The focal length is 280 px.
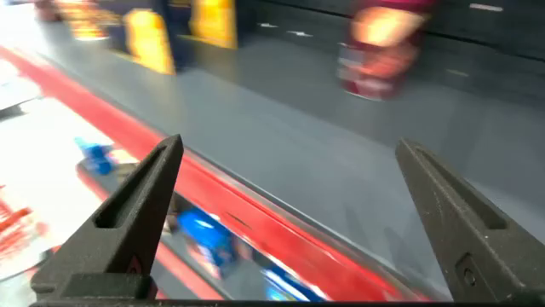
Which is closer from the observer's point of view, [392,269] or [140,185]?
[140,185]

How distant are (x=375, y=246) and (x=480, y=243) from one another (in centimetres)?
16.7

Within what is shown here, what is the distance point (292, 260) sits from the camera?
265mm

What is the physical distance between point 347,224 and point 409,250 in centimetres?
5.2

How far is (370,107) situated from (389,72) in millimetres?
50

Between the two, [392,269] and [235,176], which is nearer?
[392,269]

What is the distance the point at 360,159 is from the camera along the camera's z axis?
11.94 inches

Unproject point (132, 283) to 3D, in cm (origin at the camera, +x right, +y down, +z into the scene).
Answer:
(-3.1, 2.9, 6.2)

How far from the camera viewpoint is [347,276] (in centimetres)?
23.4

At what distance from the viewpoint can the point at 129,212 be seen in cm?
8.5

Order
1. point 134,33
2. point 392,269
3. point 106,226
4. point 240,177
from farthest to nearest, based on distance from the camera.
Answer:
point 134,33 → point 240,177 → point 392,269 → point 106,226

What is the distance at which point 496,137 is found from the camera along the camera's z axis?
330 mm

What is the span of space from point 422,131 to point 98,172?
0.892 m

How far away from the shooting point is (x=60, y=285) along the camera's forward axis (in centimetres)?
6.1

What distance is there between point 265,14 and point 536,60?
412 mm

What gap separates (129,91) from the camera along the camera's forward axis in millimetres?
404

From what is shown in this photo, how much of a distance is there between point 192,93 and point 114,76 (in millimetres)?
144

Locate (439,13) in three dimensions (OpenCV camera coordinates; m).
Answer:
(0.233, -0.195, 0.381)

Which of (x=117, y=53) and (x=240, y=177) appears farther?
(x=117, y=53)

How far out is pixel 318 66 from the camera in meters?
0.450

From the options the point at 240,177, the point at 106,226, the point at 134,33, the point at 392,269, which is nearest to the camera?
the point at 106,226

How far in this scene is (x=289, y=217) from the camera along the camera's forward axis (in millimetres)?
258

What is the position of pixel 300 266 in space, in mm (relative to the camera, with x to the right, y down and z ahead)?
(27, 106, 262)
